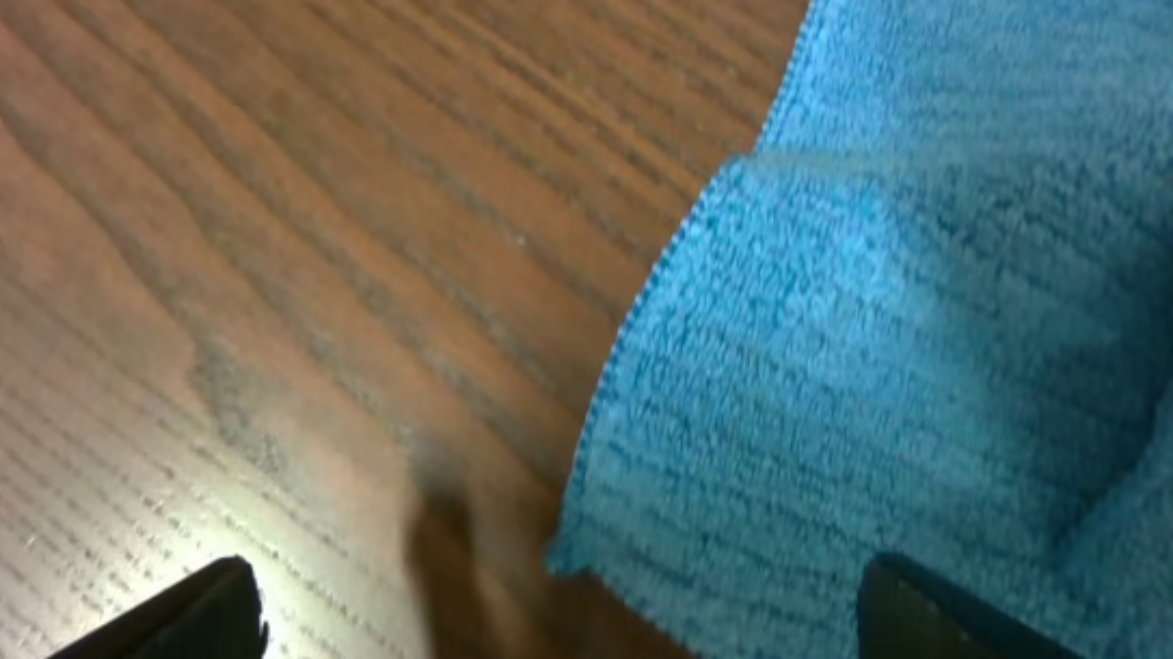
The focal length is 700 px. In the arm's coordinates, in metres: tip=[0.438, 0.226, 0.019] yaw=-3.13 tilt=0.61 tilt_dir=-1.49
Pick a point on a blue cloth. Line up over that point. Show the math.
Blue cloth: pixel (951, 273)
Going straight down, the gripper lands at: (556, 582)
Error right in the image ≈ 0.070 m
Error up in the image ≈ 0.054 m
Image right, in the arm's axes = (cos(yaw), sin(yaw)) = (cos(-3.13), sin(-3.13)) = (-1.000, -0.012)
Image up, in the arm's axes = (-sin(yaw), cos(yaw)) = (0.012, -1.000)
Move = error right × image right + error up × image up = 0.070 × (-1.000, -0.012) + 0.054 × (0.012, -1.000) = (-0.069, -0.055) m
New position = tip + move = (0.438, 0.226) + (-0.069, -0.055) = (0.369, 0.171) m
Distance to move = √((-0.069)² + (-0.055)²) = 0.088 m
Lined up to begin with (within 0.02 m)? 0.088 ≥ 0.02, so no
